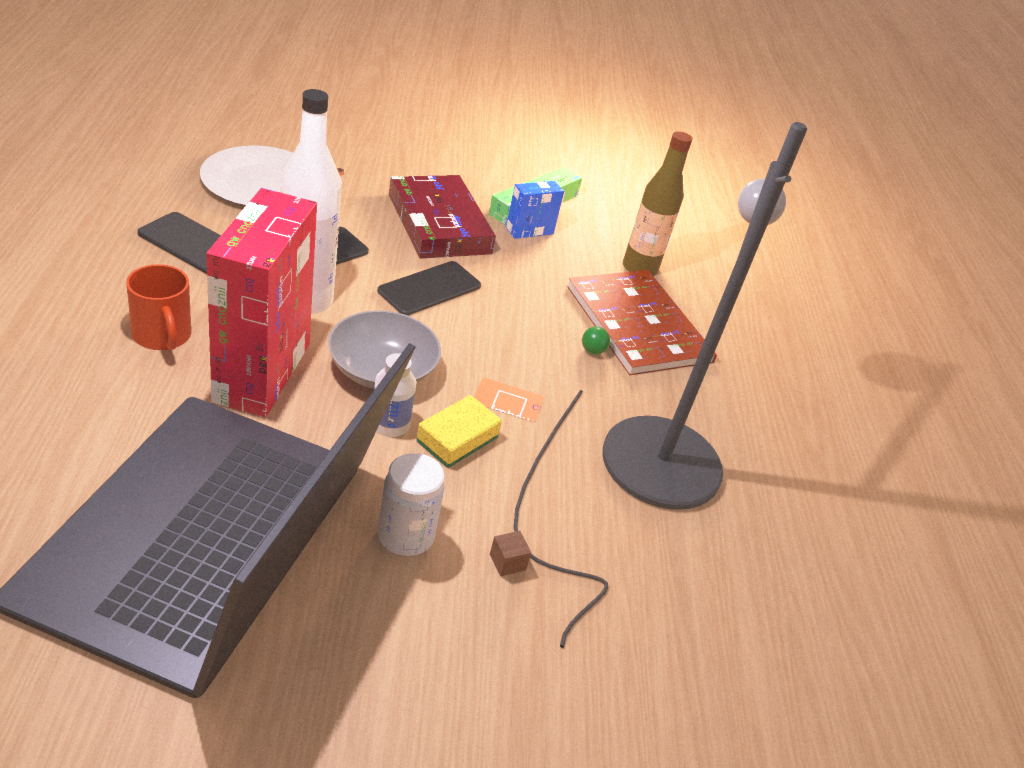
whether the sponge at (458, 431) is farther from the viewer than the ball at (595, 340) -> No
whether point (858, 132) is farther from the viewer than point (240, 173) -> Yes
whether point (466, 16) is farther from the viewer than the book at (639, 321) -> Yes
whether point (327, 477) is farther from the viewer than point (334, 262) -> No
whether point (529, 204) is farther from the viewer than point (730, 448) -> Yes
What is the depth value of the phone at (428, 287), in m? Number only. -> 1.39
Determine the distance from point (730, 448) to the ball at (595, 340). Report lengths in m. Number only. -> 0.23
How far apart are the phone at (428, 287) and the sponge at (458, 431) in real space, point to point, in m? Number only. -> 0.32
